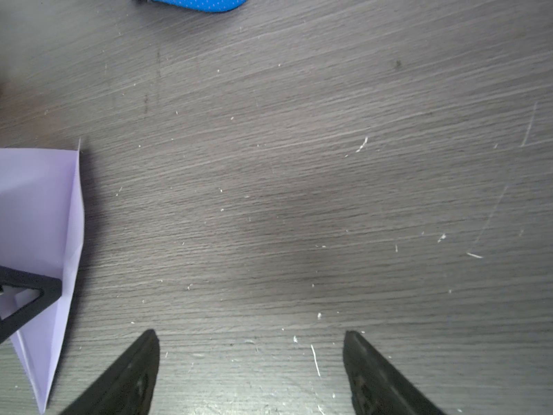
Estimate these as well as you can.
Q1. Depth of the spot at pixel column 262, row 136 from the viewer? Answer in meters. Just the number.
A1. 0.182

Q2. Is the camera closer to the spot at pixel column 100, row 210 than to the spot at pixel column 220, row 346? Answer yes or no.
A2. No

Q3. Is the spot at pixel column 55, row 268 more distant from the camera than 0.1 metres? Answer yes or no.
A3. Yes

Q4. Checking: how far is the spot at pixel column 143, row 123 from my camera right now? Answer in meters. Just the number.
A4. 0.202

